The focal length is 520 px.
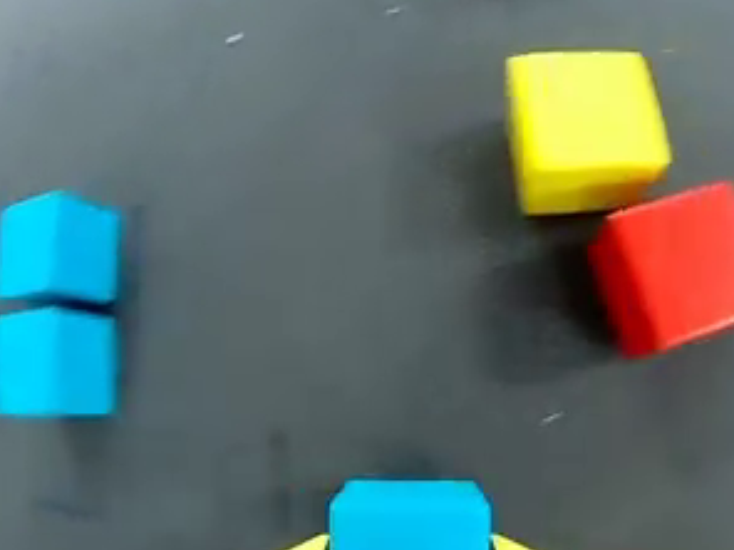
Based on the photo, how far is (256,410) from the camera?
0.453 feet

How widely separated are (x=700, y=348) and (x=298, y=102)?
13.3 cm

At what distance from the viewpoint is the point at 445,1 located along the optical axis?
0.493 ft

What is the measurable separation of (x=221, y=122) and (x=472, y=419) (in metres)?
0.118

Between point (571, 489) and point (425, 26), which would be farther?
point (425, 26)

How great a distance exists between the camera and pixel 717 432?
10.7 cm

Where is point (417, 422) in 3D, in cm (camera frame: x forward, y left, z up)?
(12.7, -1.3, -3.7)

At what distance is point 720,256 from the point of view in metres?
0.089

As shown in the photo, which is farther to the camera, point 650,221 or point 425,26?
point 425,26

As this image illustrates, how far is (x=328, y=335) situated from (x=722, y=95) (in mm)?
137

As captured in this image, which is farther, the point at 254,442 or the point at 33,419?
the point at 33,419

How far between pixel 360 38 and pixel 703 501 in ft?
0.546

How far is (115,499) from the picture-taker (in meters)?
0.145

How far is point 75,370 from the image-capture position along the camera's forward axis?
0.134 meters

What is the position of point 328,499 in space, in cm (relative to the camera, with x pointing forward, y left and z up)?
(12.8, 1.1, -5.9)

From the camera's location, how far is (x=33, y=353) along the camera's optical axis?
4.99 inches

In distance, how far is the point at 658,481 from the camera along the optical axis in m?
0.109
